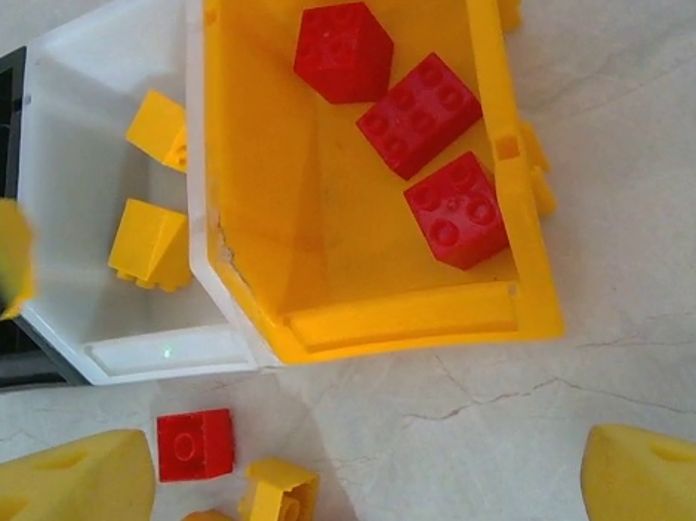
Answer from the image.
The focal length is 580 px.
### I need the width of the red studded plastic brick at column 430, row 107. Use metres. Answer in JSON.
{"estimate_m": 0.047}

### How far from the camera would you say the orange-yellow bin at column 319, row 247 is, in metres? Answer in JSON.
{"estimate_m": 0.286}

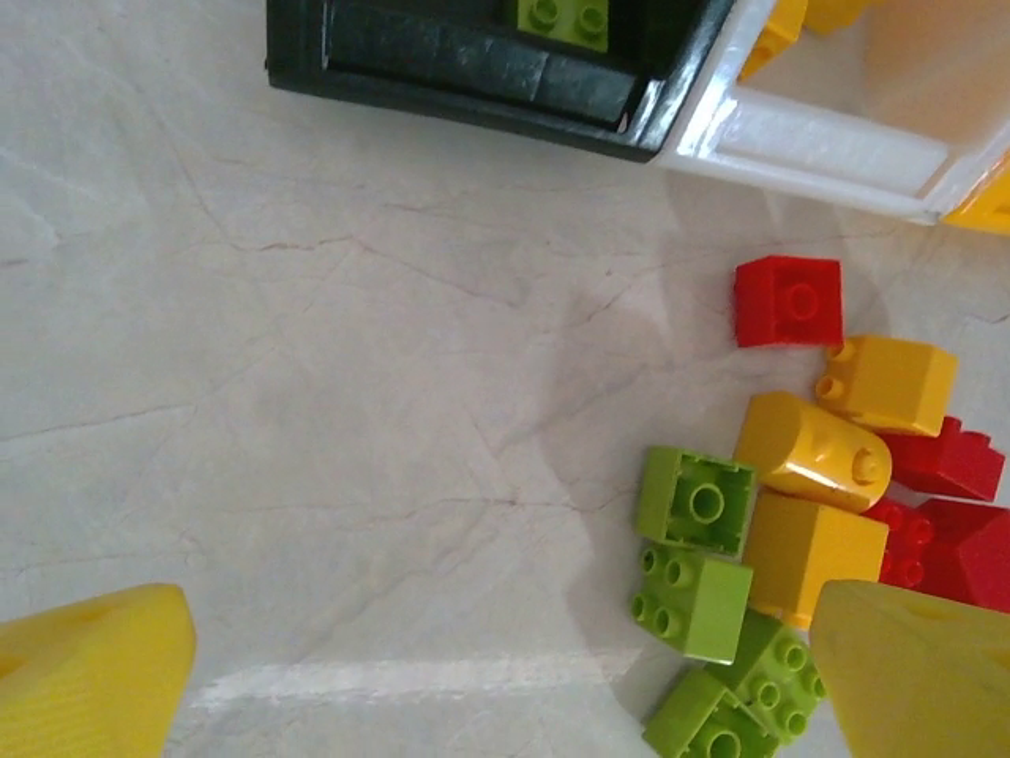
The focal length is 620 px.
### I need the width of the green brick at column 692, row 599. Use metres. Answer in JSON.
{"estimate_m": 0.034}

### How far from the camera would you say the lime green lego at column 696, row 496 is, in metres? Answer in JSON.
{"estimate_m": 0.216}

